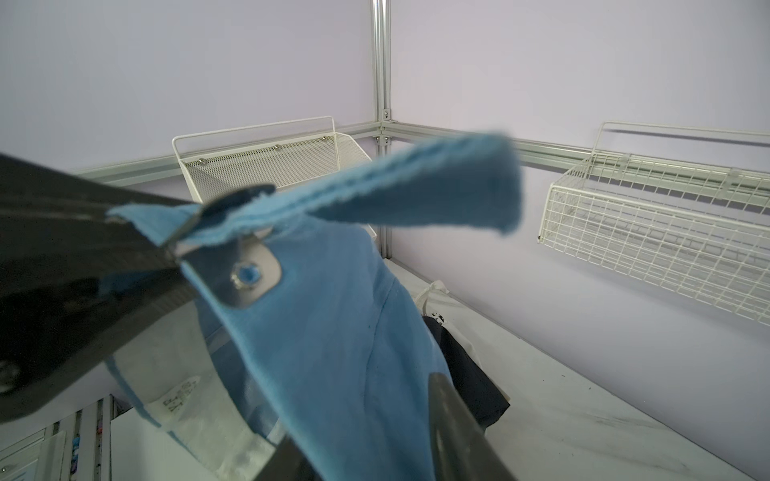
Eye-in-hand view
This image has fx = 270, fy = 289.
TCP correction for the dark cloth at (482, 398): 15.6 cm right / 30.9 cm down
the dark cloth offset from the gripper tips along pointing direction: 20.6 cm
